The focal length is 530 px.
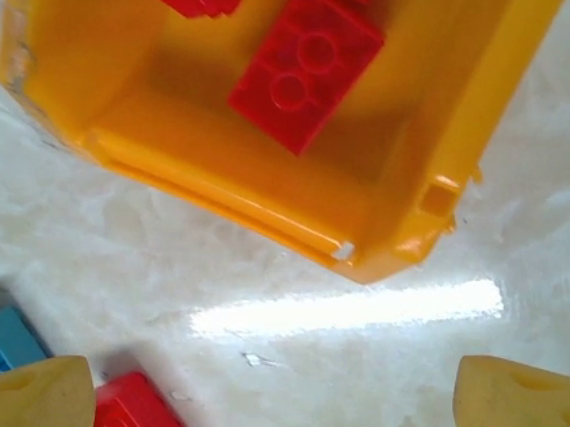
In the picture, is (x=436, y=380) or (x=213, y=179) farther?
(x=436, y=380)

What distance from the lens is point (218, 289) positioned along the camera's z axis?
0.805ft

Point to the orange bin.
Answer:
(488,95)

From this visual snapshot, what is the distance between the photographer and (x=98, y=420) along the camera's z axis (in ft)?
0.875

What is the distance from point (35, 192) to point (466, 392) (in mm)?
220

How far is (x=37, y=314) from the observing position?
0.280 meters

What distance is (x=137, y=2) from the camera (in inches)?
6.59

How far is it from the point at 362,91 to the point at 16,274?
0.200 meters

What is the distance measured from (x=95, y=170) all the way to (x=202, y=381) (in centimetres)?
11.7

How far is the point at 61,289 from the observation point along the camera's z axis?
0.269m

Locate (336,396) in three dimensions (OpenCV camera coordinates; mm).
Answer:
(24, 85, 253)

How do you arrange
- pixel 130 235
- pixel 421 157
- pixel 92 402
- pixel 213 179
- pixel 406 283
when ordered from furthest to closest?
pixel 130 235, pixel 406 283, pixel 213 179, pixel 421 157, pixel 92 402

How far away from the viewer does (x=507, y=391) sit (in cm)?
7.8

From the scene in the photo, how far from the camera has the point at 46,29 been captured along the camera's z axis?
0.135m

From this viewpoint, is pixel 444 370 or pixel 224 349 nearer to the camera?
pixel 444 370

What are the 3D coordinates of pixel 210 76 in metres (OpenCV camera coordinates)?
(-0.029, -0.053, 0.201)

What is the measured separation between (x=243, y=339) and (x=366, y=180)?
0.329 ft

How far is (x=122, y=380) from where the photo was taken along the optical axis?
0.269 m
